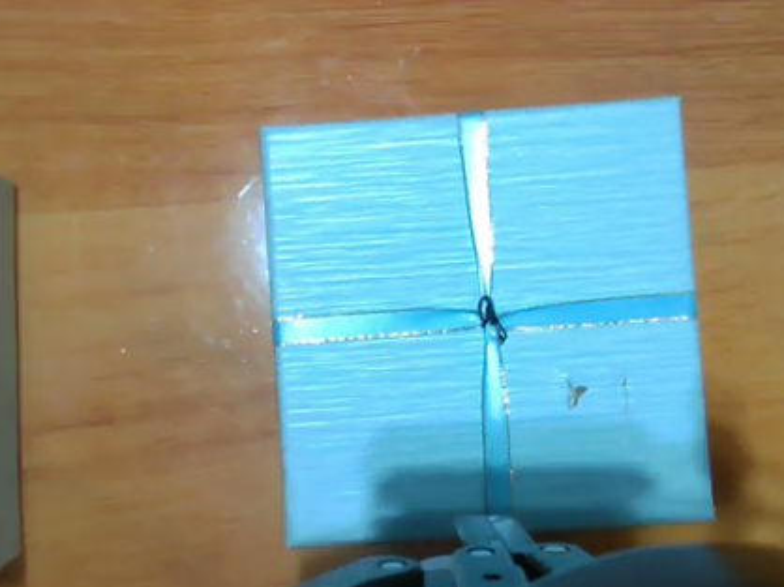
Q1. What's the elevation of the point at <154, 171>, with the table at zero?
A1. 0 inches.

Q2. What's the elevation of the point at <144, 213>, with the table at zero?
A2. 0 inches.

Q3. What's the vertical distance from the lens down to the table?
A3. 12 inches.

